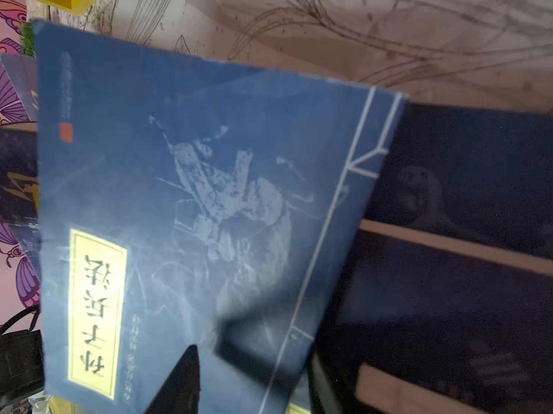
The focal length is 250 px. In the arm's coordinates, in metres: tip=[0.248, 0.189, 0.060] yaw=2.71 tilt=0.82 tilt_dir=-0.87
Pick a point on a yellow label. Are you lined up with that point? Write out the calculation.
Yellow label: at (98, 258)
Spot straight below the gripper: (249, 359)
Gap right in the image ≈ -0.064 m
Gap up in the image ≈ 0.030 m
Image right, in the arm's axes = (cos(yaw), sin(yaw)) = (cos(2.71), sin(2.71)) = (-0.908, 0.418)
Image up, in the arm's axes = (-sin(yaw), cos(yaw)) = (-0.418, -0.908)
Move = gap right * image right + gap up * image up = -0.064 * (-0.908, 0.418) + 0.030 * (-0.418, -0.908) = (0.046, -0.054) m
Target = tip + move = (0.248, 0.189) + (0.046, -0.054) = (0.294, 0.135) m
Length of the move = sqrt(0.046^2 + (-0.054)^2) = 0.071 m
Lined up (within 0.02 m)? 0.071 >= 0.02, so no
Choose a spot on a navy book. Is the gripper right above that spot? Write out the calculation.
Navy book: at (210, 167)
Spot straight below the gripper: (249, 359)
Gap right in the image ≈ -0.010 m
Gap up in the image ≈ 0.067 m
Image right, in the arm's axes = (cos(yaw), sin(yaw)) = (cos(2.71), sin(2.71)) = (-0.908, 0.418)
Image up, in the arm's axes = (-sin(yaw), cos(yaw)) = (-0.418, -0.908)
Move = gap right * image right + gap up * image up = -0.010 * (-0.908, 0.418) + 0.067 * (-0.418, -0.908) = (-0.019, -0.065) m
Target = tip + move = (0.248, 0.189) + (-0.019, -0.065) = (0.229, 0.124) m
Length of the move = sqrt((-0.019)^2 + (-0.065)^2) = 0.068 m
Lined up (within 0.02 m)? 0.068 >= 0.02, so no
